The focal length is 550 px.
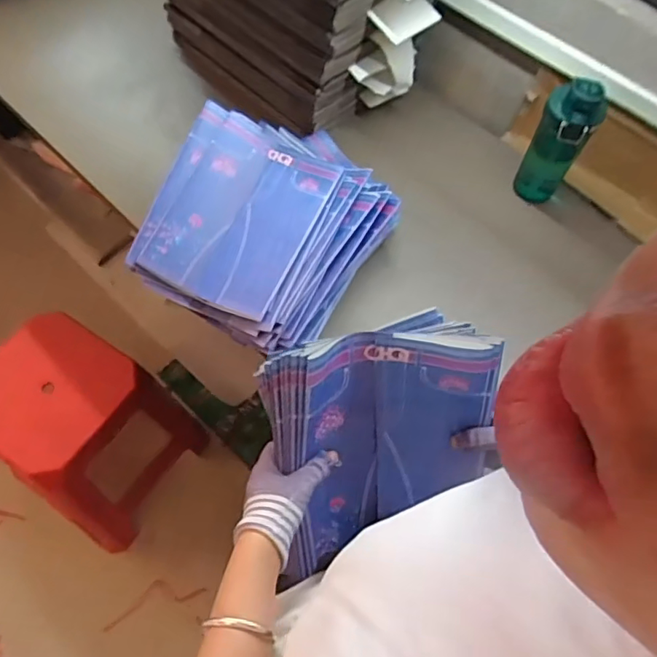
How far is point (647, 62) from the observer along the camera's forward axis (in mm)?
820

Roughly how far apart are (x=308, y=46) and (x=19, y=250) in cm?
153.6

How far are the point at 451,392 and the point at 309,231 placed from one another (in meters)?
0.363

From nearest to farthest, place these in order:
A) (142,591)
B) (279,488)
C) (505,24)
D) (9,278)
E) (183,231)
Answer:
(279,488)
(183,231)
(505,24)
(142,591)
(9,278)

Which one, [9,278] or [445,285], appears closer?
[445,285]

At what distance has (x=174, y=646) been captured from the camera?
1302 millimetres

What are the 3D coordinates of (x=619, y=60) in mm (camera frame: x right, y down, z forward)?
(433, -399, 825)

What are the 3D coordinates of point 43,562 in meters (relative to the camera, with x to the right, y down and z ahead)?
(-0.723, 0.594, 1.405)

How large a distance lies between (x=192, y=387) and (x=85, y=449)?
1.836 ft

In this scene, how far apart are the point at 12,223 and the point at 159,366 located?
2.372 feet

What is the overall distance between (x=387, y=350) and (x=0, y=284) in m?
1.833

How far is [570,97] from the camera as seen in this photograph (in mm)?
793

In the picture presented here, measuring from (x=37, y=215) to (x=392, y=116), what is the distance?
1497mm

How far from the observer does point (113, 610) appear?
1.331 meters

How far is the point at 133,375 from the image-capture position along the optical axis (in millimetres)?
1095

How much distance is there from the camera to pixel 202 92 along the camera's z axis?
1.110 meters

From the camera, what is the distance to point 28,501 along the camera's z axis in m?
1.449

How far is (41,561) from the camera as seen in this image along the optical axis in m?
1.407

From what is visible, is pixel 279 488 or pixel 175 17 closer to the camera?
pixel 279 488

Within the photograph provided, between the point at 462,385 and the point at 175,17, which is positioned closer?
the point at 462,385

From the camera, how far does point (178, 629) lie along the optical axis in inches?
51.78

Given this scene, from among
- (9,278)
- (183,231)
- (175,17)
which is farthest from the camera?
(9,278)

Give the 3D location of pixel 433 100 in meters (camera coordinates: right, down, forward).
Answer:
(0.205, -0.445, 1.080)
